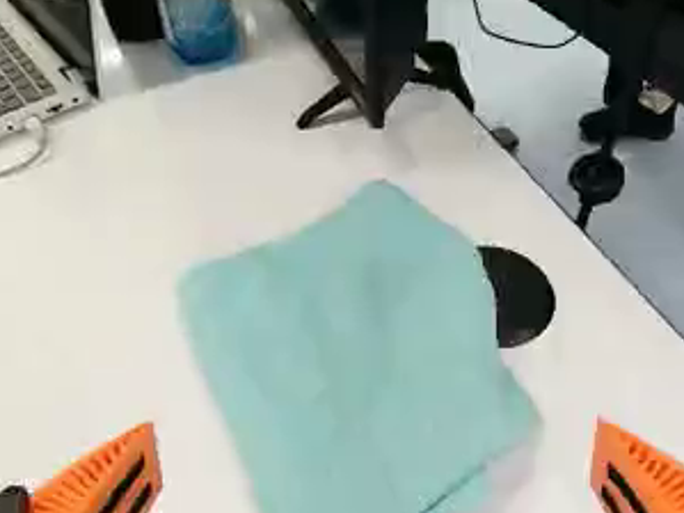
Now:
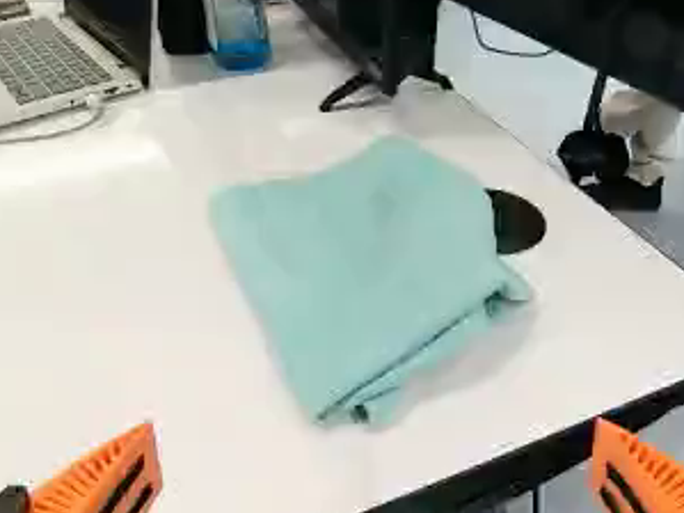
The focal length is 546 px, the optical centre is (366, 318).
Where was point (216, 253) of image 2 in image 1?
[187, 356]
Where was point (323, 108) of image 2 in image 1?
[302, 124]
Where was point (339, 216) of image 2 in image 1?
[322, 304]
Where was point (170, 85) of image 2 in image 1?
[124, 90]
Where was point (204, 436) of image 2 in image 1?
out of view
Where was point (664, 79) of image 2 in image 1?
out of view
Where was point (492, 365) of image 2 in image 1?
out of view
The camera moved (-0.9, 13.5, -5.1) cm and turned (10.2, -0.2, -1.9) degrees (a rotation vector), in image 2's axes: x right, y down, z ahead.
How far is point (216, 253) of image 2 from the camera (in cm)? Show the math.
Same point in image 1: (187, 356)
Lens distortion: small
Corrected for the turn = (187, 356) rotated by (-10.2, 0.2, 1.9) degrees = (181, 450)
Shift in y = 450 - 253 = 197 px
Pixels from centre = 450 - 318 = 132 px
Depth = (focal length * move down - pixels from centre * move ahead) / shift = (546 * 13.5 - 132 * (-5.1)) / 197 = (7371 - (-673.2)) / 197 = 8044.2 / 197 = 40.8 cm
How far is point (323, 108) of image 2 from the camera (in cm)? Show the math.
Same point in image 1: (302, 124)
Lens distortion: small
Corrected for the turn = (302, 124) rotated by (-10.2, 0.2, 1.9) degrees = (311, 226)
Shift in y = 226 - 108 = 118 px
Pixels from centre = 226 - 318 = -92 px
Depth = (focal length * move down - pixels from centre * move ahead) / shift = (546 * 13.5 - (-92) * (-5.1)) / 118 = (7371 - 469.2) / 118 = 6901.8 / 118 = 58.5 cm
